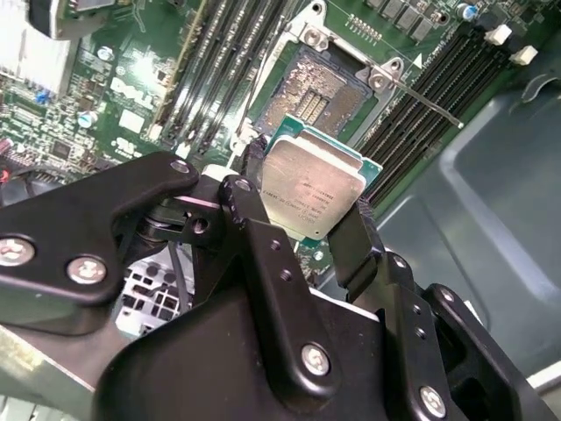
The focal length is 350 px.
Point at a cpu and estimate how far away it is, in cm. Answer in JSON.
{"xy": [311, 188], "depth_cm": 14.4}
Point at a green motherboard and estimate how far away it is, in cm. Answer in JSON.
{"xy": [53, 149], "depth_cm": 23.7}
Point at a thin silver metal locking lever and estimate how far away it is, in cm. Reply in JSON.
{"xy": [429, 104], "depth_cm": 21.1}
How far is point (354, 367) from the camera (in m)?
0.075
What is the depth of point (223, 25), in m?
0.190
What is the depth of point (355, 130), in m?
0.224
